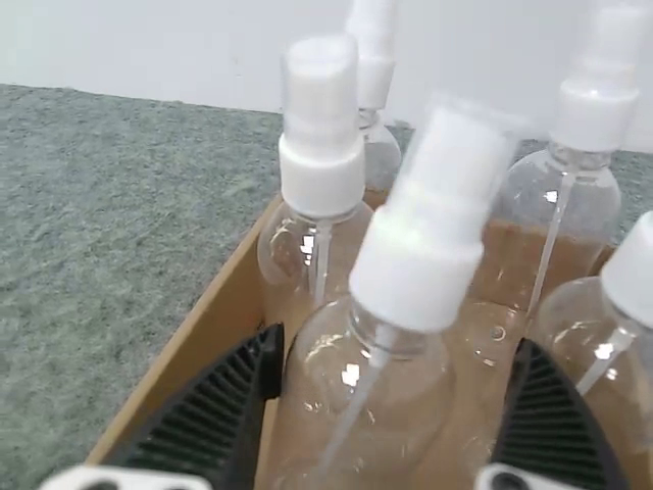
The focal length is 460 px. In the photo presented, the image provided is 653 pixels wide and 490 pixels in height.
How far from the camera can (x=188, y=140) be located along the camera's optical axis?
351 millimetres

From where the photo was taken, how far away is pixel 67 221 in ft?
0.905

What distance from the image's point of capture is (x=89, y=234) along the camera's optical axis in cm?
26.8

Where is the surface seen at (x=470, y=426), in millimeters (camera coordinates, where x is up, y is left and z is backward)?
(-73, -55, -188)

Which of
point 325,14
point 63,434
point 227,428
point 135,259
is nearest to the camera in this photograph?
point 227,428

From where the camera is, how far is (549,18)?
34.4cm

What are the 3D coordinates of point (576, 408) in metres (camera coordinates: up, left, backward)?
(-0.029, -0.042, -0.081)

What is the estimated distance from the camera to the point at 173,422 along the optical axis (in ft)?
0.309

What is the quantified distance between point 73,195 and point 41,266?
0.213ft

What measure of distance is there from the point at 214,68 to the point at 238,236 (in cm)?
19.5

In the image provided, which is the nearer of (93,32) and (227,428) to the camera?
(227,428)

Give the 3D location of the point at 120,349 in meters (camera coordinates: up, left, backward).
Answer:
(-0.048, 0.098, -0.212)

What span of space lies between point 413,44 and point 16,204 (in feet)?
1.010

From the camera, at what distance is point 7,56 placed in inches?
15.74

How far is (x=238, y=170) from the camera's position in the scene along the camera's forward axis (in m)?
0.321

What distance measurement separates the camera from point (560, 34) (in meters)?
0.348

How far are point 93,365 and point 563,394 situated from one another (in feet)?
0.637

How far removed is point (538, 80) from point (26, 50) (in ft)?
1.417

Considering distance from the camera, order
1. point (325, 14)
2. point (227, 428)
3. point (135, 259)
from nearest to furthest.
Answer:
1. point (227, 428)
2. point (135, 259)
3. point (325, 14)

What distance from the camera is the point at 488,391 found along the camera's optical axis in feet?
0.648

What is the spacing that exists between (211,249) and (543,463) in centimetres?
21.7
